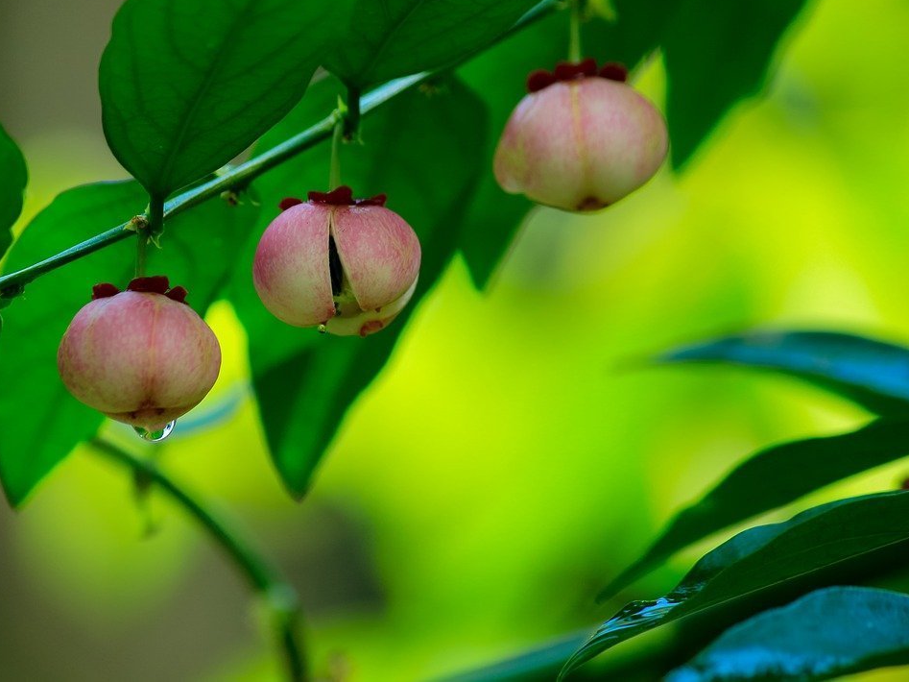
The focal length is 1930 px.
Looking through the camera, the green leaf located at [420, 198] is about 16 centimetres away.
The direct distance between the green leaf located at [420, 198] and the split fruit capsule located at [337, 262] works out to 3 centimetres.
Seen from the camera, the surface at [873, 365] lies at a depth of 18 centimetres.
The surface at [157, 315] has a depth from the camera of 13 centimetres.
